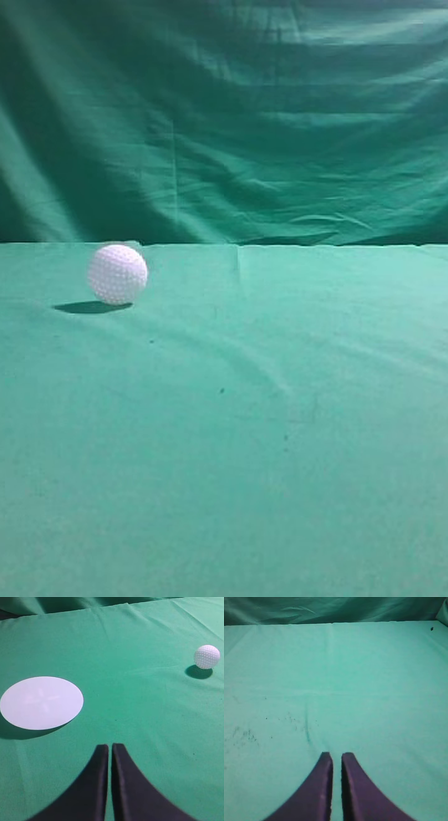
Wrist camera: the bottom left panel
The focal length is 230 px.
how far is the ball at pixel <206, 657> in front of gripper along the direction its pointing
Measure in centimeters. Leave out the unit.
27.3
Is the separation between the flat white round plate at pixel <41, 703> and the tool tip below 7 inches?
no
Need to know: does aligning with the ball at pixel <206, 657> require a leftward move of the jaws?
no
